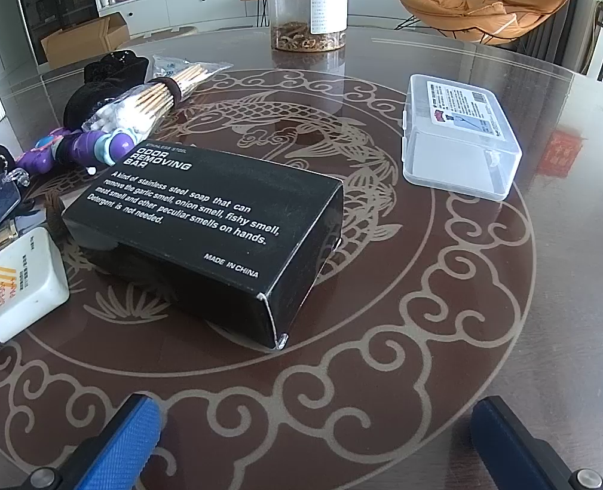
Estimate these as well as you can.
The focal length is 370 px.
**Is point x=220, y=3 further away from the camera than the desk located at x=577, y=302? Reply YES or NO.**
YES

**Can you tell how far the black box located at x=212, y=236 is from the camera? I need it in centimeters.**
Its depth is about 11.4 cm.

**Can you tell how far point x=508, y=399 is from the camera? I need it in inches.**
Estimated at 4.2 in.

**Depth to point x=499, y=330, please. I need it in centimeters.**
Depth: 12.6 cm.

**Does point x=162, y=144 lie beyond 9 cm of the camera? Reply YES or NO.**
YES

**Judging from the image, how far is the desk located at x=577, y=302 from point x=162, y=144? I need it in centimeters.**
Close to 20.2 cm.

